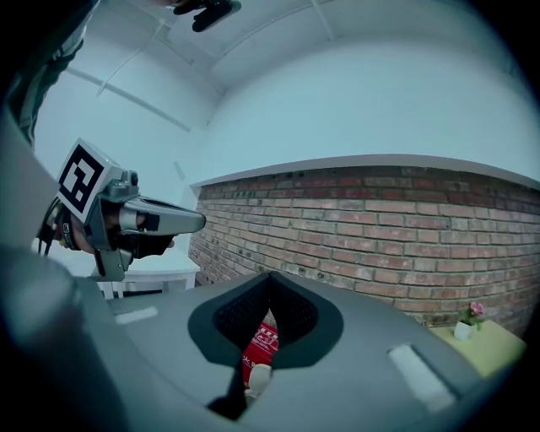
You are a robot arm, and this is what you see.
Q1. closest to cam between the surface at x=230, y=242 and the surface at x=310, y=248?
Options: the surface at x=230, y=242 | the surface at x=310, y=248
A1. the surface at x=310, y=248

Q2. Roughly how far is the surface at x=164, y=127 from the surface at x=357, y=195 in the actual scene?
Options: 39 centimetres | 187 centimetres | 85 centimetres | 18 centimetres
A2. 187 centimetres

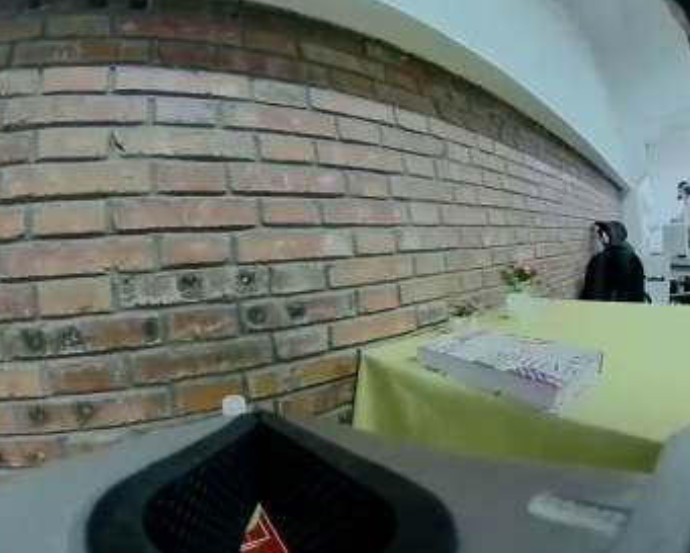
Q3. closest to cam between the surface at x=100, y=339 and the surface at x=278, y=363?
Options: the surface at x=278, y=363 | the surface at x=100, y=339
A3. the surface at x=100, y=339

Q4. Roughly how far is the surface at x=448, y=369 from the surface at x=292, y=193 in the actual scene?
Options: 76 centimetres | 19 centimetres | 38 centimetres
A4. 38 centimetres

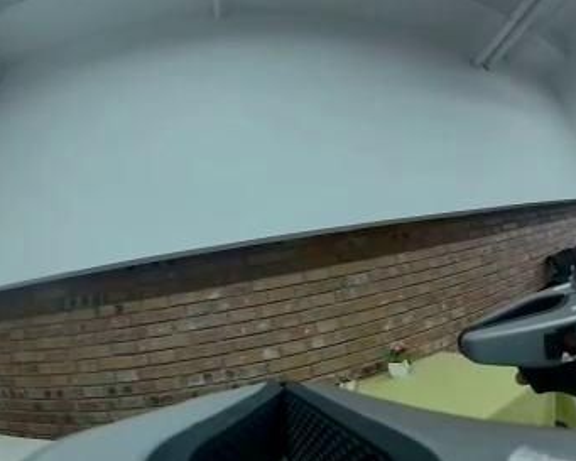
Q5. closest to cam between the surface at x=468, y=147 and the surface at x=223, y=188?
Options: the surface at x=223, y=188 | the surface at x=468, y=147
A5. the surface at x=223, y=188

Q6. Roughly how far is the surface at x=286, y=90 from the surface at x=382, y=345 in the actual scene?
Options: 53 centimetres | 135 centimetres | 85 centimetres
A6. 135 centimetres

